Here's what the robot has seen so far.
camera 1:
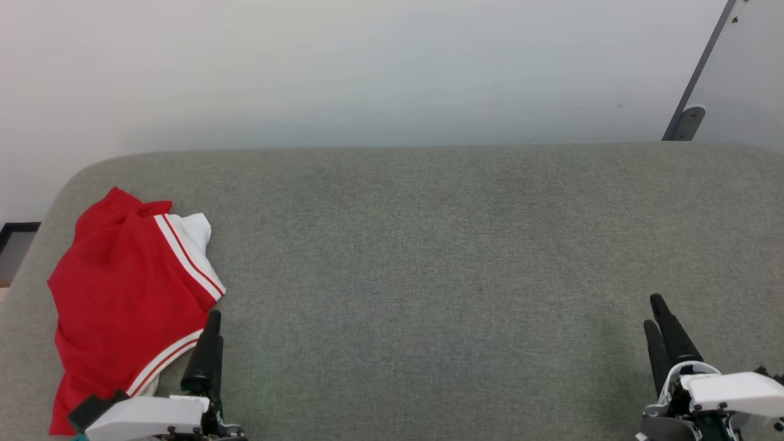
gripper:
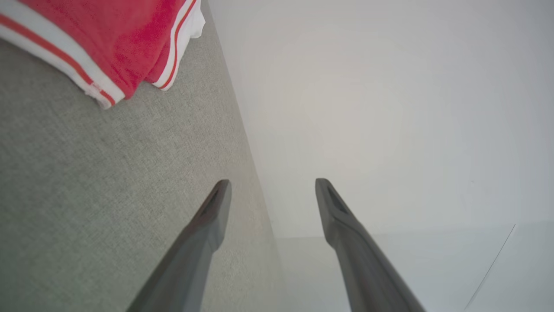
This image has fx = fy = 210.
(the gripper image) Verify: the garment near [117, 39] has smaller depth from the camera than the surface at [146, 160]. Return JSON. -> {"value": true}
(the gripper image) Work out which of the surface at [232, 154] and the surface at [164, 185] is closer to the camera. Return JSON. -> {"value": "surface at [164, 185]"}
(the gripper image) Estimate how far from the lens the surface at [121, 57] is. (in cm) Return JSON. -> {"value_cm": 12.2}
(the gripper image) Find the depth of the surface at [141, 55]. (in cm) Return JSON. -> {"value_cm": 13.2}
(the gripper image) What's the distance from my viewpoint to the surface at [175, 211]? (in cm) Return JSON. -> {"value_cm": 18.7}
